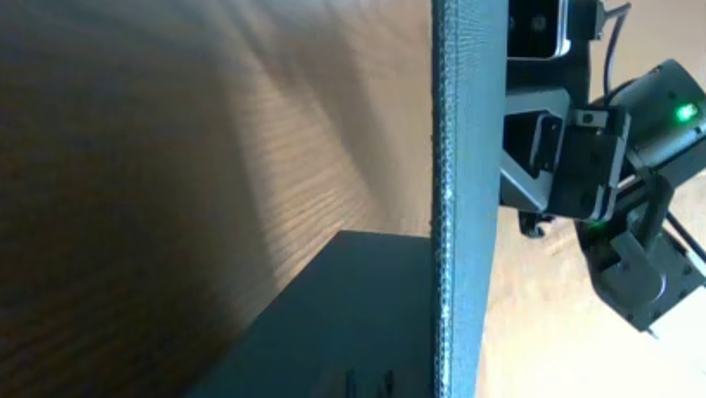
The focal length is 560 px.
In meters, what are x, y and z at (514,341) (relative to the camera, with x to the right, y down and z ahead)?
(0.314, 0.277, 1.077)

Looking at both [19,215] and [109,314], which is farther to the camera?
[109,314]

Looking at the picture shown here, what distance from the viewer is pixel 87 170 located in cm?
20.0

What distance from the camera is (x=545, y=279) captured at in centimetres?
103.0

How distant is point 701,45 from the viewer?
859 mm

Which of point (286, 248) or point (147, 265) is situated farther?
point (286, 248)

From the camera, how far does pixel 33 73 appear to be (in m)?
0.184

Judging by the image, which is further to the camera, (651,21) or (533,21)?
(651,21)

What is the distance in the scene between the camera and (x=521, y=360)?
108.1 centimetres

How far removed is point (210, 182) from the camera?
273 mm

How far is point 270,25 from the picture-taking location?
0.364 m

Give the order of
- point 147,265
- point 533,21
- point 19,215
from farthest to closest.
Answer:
point 533,21 → point 147,265 → point 19,215

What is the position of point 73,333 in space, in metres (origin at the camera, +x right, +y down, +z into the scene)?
(-0.090, 0.043, 0.184)

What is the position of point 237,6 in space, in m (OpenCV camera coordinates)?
(-0.066, -0.111, 0.326)

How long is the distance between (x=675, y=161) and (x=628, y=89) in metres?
0.055

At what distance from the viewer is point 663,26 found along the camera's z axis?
87.2cm

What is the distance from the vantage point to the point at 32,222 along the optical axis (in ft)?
0.576

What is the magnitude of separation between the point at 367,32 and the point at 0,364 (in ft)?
1.648

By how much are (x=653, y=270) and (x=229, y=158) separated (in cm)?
28.1

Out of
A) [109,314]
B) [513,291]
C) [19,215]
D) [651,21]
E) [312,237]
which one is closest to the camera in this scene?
[19,215]

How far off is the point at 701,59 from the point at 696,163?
2.125 feet

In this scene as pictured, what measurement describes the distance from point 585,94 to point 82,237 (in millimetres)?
268

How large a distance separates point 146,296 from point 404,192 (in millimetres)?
452
